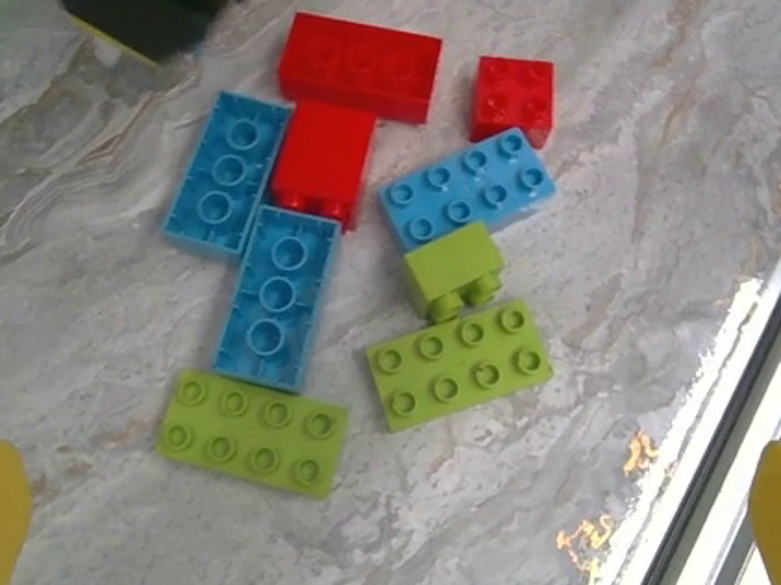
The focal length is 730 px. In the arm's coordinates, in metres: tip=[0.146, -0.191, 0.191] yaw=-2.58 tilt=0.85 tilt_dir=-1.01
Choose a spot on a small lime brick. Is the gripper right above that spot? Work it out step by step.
Small lime brick: at (452, 273)
Spot straight below the gripper: (390, 506)
Offset right in the picture ~ 0.022 m
Offset up in the picture ~ 0.077 m
Picture right, in the arm's axes = (cos(yaw), sin(yaw)) = (cos(-2.58), sin(-2.58)) = (-0.846, -0.533)
Picture up, in the arm's axes = (-sin(yaw), cos(yaw)) = (0.533, -0.846)
Move = offset right * picture right + offset up * picture up = 0.022 * (-0.846, -0.533) + 0.077 * (0.533, -0.846) = (0.022, -0.077) m
New position = tip + move = (0.146, -0.191) + (0.022, -0.077) = (0.168, -0.268) m
Distance to move = sqrt(0.022**2 + (-0.077)**2) = 0.080 m
Lined up (within 0.02 m)? 0.080 >= 0.02, so no
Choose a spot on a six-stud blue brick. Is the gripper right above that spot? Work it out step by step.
Six-stud blue brick: at (287, 263)
Spot straight below the gripper: (390, 506)
Offset right in the picture ~ -0.038 m
Offset up in the picture ~ 0.086 m
Picture right, in the arm's axes = (cos(yaw), sin(yaw)) = (cos(-2.58), sin(-2.58)) = (-0.846, -0.533)
Picture up, in the arm's axes = (-sin(yaw), cos(yaw)) = (0.533, -0.846)
Move = offset right * picture right + offset up * picture up = -0.038 * (-0.846, -0.533) + 0.086 * (0.533, -0.846) = (0.078, -0.053) m
New position = tip + move = (0.146, -0.191) + (0.078, -0.053) = (0.224, -0.244) m
Distance to move = sqrt(0.078**2 + (-0.053)**2) = 0.094 m
Lined up (within 0.02 m)? 0.094 >= 0.02, so no
